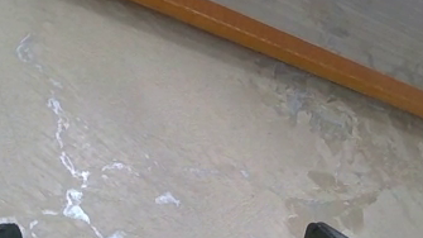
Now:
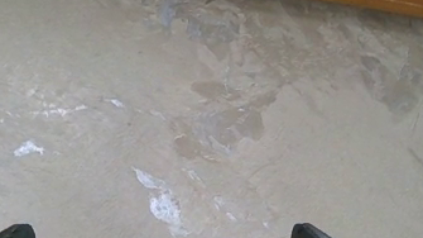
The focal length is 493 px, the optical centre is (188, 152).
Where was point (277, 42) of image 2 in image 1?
[382, 149]
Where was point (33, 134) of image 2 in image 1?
[173, 187]
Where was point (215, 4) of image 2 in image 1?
[335, 104]
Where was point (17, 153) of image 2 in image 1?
[157, 201]
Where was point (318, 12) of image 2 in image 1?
[419, 129]
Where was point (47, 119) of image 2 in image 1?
[186, 176]
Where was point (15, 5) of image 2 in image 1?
[175, 71]
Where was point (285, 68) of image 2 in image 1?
[387, 174]
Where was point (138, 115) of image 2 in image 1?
[261, 189]
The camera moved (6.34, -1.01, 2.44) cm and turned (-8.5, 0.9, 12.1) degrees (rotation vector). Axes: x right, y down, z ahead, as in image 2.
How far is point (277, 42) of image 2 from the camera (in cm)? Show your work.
Match in image 1: (382, 149)
Lens distortion: small
With the camera's turn undone = (382, 149) rotated by (8.5, -0.9, -12.1) degrees = (364, 35)
Shift in x = 364 - 277 = 87 px
Pixels from centre = 364 - 188 = 176 px
Depth = (focal length · move right - pixels from centre · move ahead) / shift = (493 · 6.34 - 176 · 2.44) / 87 = (3125.62 - 429.44) / 87 = 2696.18 / 87 = 31.0 cm
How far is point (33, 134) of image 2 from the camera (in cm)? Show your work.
Match in image 1: (173, 187)
Lens distortion: small
With the camera's turn undone = (173, 187) rotated by (8.5, -0.9, -12.1) degrees = (165, 117)
Shift in x = 165 - 33 = 132 px
Pixels from centre = 165 - 188 = -23 px
Depth = (focal length · move right - pixels from centre · move ahead) / shift = (493 · 6.34 - (-23) · 2.44) / 132 = (3125.62 - (-56.12)) / 132 = 3181.74 / 132 = 24.1 cm
